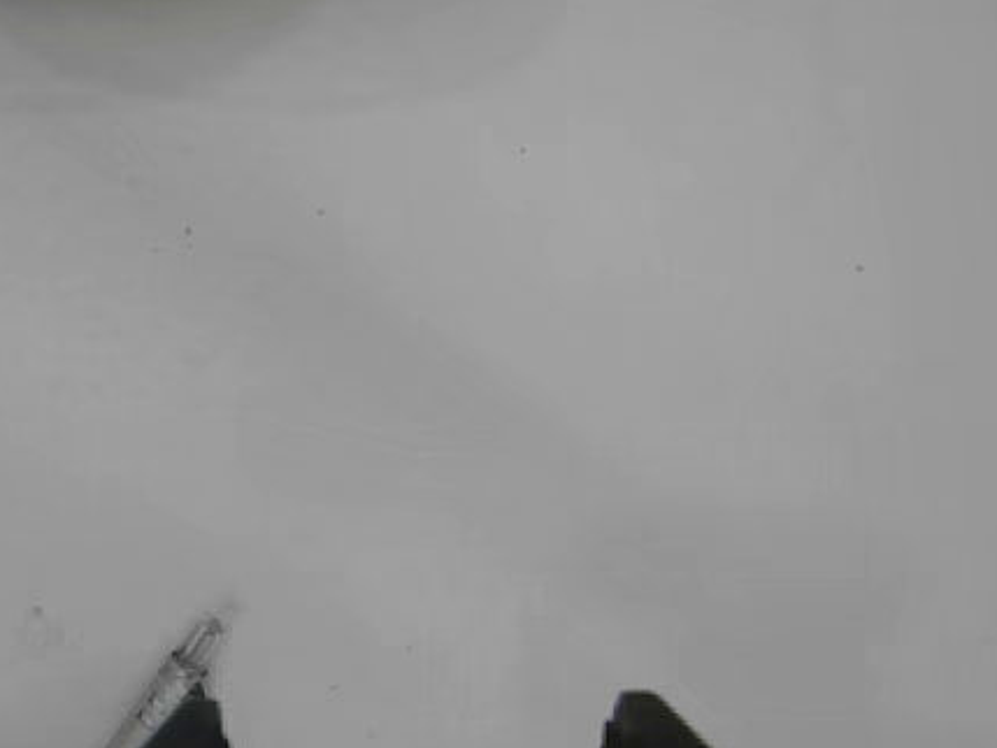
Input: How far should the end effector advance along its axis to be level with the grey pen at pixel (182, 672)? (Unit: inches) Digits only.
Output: 6.2
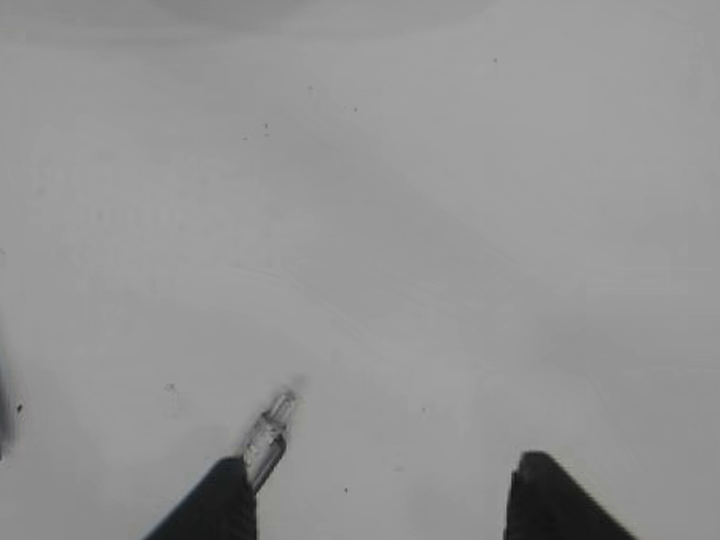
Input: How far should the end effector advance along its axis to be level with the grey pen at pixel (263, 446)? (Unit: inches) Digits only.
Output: 6.1
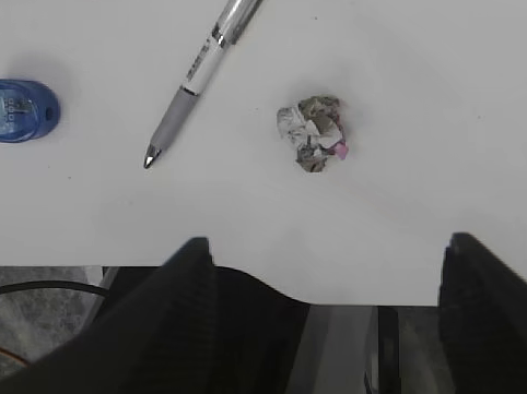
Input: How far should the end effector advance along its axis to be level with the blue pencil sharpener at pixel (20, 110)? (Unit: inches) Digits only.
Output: 7.7
